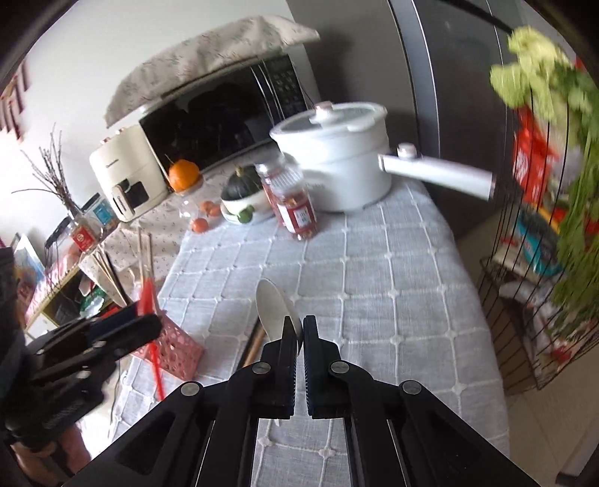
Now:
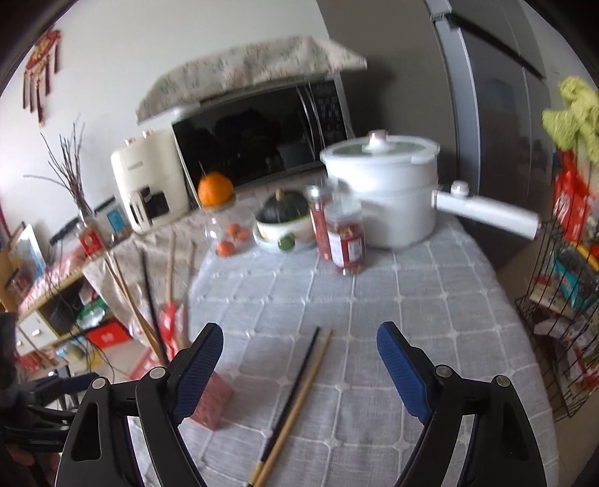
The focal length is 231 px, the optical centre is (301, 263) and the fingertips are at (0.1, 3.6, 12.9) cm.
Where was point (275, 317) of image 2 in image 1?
[237, 283]
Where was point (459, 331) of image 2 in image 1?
[400, 291]
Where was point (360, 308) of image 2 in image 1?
[308, 270]
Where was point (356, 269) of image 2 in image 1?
[308, 234]
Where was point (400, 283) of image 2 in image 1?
[348, 245]
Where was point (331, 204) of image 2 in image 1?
[277, 178]
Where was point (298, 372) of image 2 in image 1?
[252, 330]
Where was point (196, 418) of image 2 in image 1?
[174, 373]
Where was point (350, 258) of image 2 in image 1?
[300, 225]
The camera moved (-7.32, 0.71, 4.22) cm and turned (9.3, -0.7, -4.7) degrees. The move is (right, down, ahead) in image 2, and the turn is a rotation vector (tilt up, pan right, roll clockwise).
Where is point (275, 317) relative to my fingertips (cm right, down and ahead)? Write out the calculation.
Match in image 1: (237, 283)
Lens distortion: small
With the camera's turn undone = (237, 283) rotated by (-9.3, 0.7, 4.7) degrees = (235, 316)
Disparity in x = 235 - 275 = -40 px
Pixels from centre = 235 - 301 = -66 px
Depth = (focal length * move right - pixels from centre * move ahead) / disparity = (231 * (-7.32) - (-66) * 4.22) / (-40) = (-1690.92 - (-278.52)) / (-40) = -1412.4 / (-40) = 35.3 cm
Right of the camera ≈ -4.0 cm
Down from the camera ≈ 8.4 cm
Offset = (right, down, depth) - fingertips = (-4.0, 8.4, 35.3) - (0.1, 3.6, 12.9) = (-4.1, 4.8, 22.4) cm
If I closed now, would that point be between the fingertips? no
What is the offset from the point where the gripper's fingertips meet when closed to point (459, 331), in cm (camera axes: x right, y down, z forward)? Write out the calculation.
Match in image 1: (400, 291)
Lens distortion: too large to triangulate
Estimated depth ≈ 24.1 cm
Right of the camera ≈ 20.8 cm
Down from the camera ≈ 9.0 cm
Offset = (right, down, depth) - fingertips = (20.8, 9.0, 24.1) - (0.1, 3.6, 12.9) = (20.7, 5.4, 11.2) cm
If I closed now, would that point be between the fingertips? no
